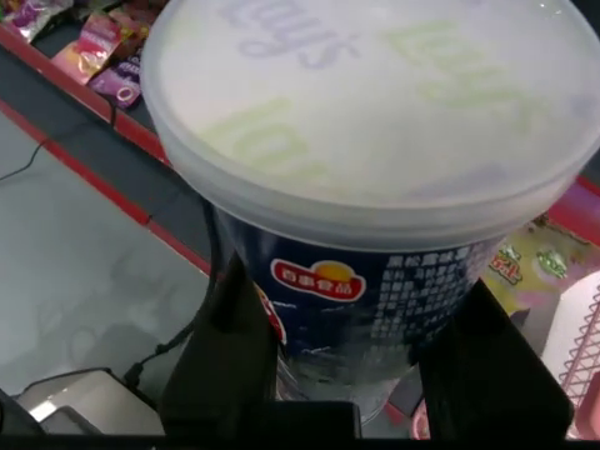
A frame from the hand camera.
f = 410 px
Less than 200 cm between the lens and the surface at (131, 379)?
Yes
Less than 200 cm between the lens and the surface at (10, 330)?
Yes
Less than 200 cm between the lens and the surface at (29, 350)?
Yes
Less than 66 cm between the lens and the surface at (68, 256)?
No
Less than 80 cm between the lens and the surface at (49, 269)?
No
